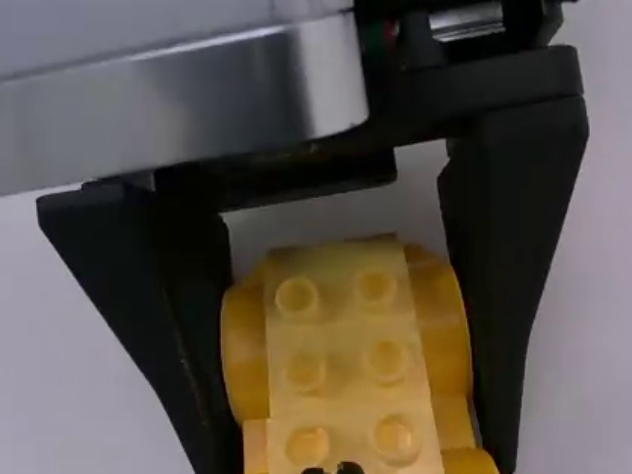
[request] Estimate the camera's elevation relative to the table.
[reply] 6.0 inches.
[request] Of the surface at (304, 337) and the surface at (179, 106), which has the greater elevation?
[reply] The surface at (179, 106).
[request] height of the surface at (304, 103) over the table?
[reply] 4.5 inches.
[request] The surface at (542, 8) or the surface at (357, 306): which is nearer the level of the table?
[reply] The surface at (357, 306).
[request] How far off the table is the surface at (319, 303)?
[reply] 1.8 inches.
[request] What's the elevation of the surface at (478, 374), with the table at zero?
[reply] 1.2 inches.
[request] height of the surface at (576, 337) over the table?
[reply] 0.0 inches.
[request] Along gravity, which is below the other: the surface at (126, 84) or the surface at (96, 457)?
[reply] The surface at (96, 457).
